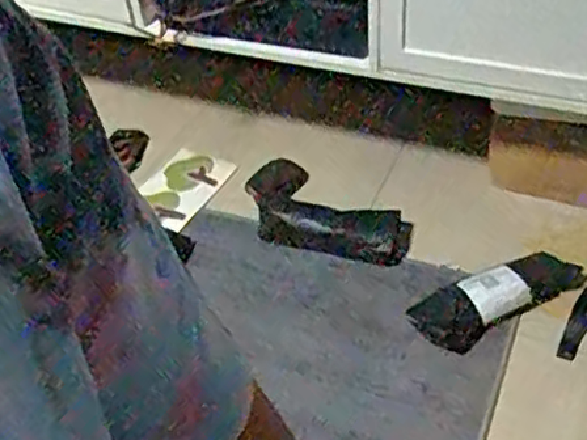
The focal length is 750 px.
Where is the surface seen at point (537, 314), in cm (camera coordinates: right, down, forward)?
(44.1, 17.1, 134.5)

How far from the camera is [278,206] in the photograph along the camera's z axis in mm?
1464

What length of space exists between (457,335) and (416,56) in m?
0.478

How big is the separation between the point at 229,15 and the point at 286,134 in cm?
43.8

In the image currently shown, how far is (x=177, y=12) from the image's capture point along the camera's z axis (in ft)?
4.580

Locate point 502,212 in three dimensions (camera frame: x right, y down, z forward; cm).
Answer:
(42.6, -1.5, 152.3)

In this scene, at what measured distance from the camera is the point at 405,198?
1.676m

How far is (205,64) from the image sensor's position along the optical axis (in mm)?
1463

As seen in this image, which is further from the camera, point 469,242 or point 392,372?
point 469,242

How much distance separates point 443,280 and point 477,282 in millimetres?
63

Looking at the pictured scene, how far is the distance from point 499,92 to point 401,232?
31.4 centimetres

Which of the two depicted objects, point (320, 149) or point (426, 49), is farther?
point (320, 149)

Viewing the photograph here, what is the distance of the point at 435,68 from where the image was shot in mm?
1295

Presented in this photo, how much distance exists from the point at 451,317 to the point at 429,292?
2.51 inches

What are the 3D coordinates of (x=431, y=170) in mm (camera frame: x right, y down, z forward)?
(299, -106, 1621)

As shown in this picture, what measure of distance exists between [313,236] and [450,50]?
42.7 centimetres

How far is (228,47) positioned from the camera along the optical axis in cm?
141.9

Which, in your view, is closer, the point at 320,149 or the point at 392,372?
the point at 392,372

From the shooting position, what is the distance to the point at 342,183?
1.724m

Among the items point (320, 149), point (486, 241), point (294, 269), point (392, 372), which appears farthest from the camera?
point (320, 149)

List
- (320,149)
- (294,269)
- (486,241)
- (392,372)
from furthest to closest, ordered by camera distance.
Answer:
(320,149) → (486,241) → (294,269) → (392,372)

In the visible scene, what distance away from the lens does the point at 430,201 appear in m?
1.639

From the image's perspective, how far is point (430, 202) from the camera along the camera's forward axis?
163.8 centimetres
